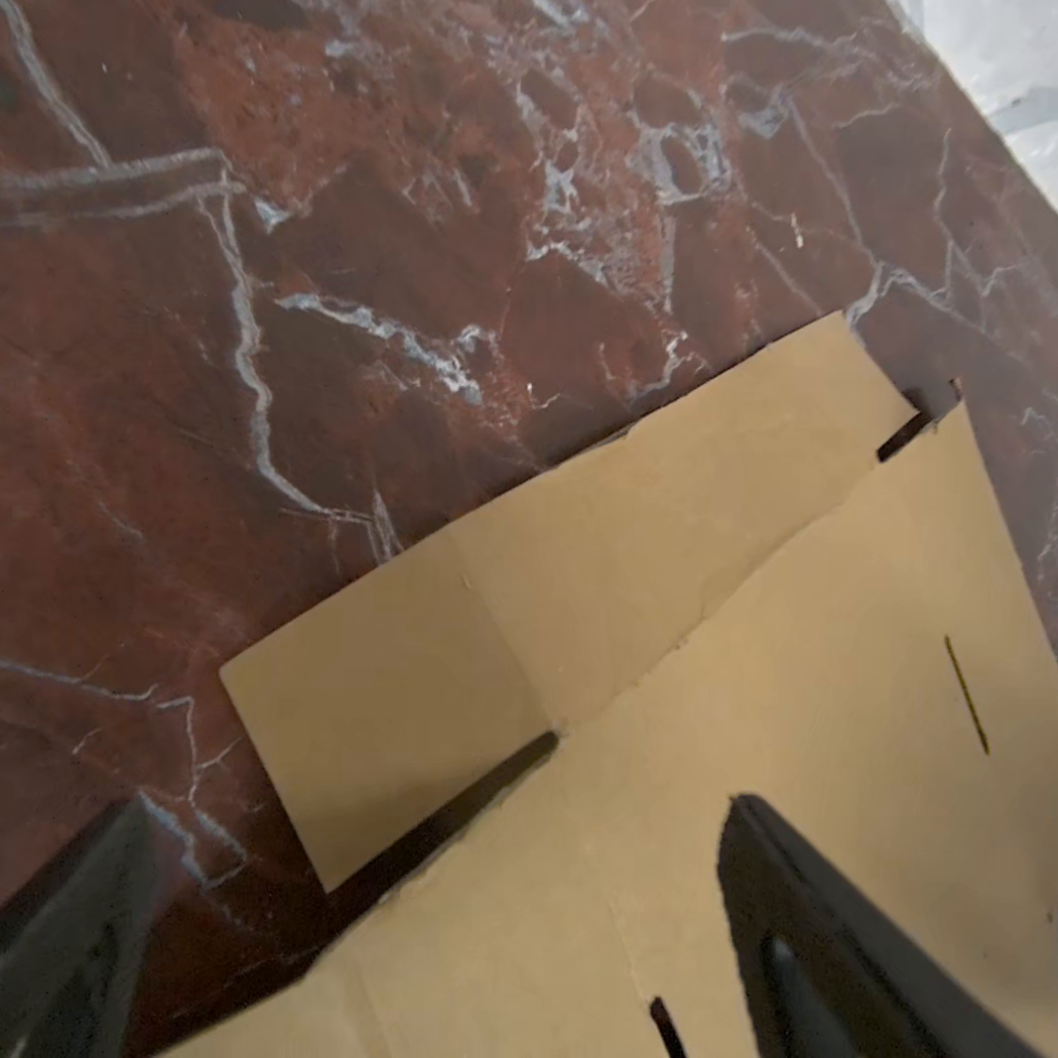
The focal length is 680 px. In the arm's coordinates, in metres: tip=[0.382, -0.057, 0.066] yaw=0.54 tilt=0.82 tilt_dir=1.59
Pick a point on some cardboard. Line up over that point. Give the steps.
Cardboard: at (717, 602)
Spot straight below the gripper: (306, 770)
Error right in the picture ≈ 0.102 m
Error up in the picture ≈ 0.032 m
Picture right, in the arm's axes = (cos(yaw), sin(yaw)) = (cos(0.54), sin(0.54)) = (0.858, 0.514)
Picture up, in the arm's axes = (-sin(yaw), cos(yaw)) = (-0.514, 0.858)
Move = error right × picture right + error up × picture up = 0.102 × (0.858, 0.514) + 0.032 × (-0.514, 0.858) = (0.071, 0.080) m
Target = tip + move = (0.382, -0.057) + (0.071, 0.080) = (0.453, 0.023) m
Length of the move = √(0.071² + 0.080²) = 0.107 m
Lined up already (within 0.02 m)? 0.107 ≥ 0.02, so no
